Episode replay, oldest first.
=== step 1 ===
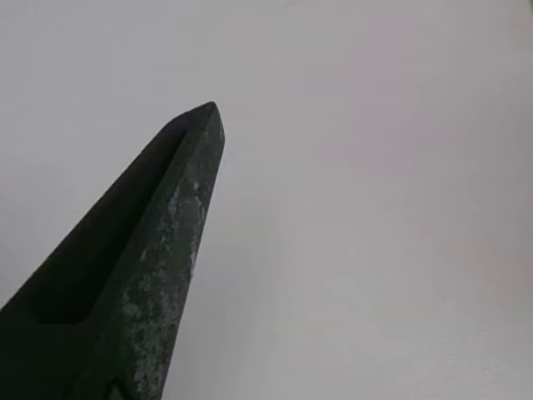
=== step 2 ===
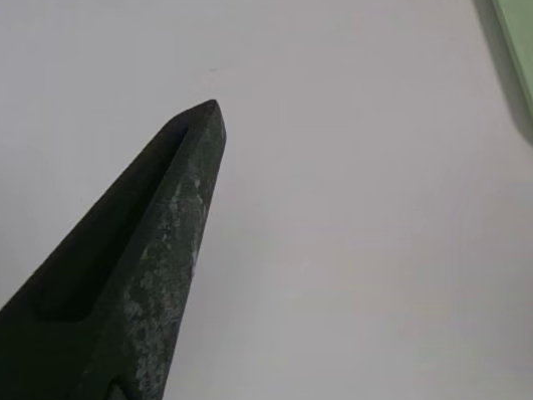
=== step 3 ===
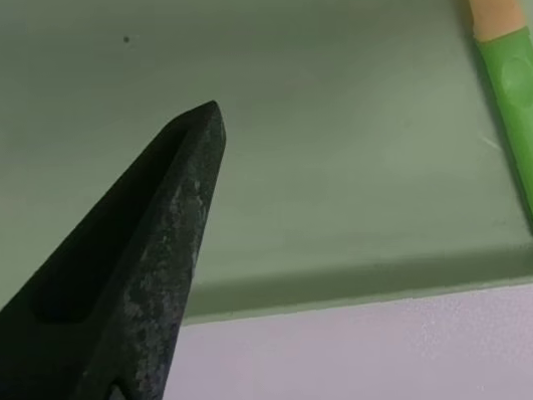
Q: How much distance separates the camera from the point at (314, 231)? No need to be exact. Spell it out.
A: Eight inches
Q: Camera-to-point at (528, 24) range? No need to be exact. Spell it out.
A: Seven inches
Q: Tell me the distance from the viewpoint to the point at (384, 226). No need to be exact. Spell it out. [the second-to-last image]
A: Twelve inches
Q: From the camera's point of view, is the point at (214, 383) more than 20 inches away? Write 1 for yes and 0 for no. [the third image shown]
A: 0
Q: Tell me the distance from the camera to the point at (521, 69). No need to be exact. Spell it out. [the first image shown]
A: Thirteen inches
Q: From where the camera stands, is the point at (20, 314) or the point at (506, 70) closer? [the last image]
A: The point at (20, 314)
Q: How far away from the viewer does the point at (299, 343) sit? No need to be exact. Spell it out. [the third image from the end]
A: Twelve inches
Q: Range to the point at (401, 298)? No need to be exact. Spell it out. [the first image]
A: Twelve inches
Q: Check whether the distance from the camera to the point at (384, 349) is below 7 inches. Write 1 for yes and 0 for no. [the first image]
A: 0
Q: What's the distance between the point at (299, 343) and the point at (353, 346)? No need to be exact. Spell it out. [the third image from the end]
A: One inch
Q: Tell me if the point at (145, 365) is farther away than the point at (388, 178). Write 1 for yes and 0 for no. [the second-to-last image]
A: 0
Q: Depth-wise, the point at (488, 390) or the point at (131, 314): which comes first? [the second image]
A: The point at (131, 314)
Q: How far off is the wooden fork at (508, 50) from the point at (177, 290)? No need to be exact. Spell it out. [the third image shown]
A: Five inches
